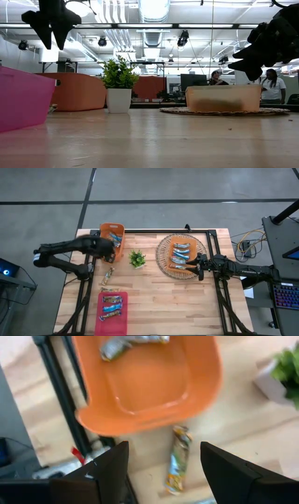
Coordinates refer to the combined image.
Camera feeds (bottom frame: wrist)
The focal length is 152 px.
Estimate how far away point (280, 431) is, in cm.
27.3
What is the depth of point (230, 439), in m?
0.285
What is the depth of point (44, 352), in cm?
29.8
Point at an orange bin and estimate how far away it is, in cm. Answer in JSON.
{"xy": [149, 382], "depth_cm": 29.2}
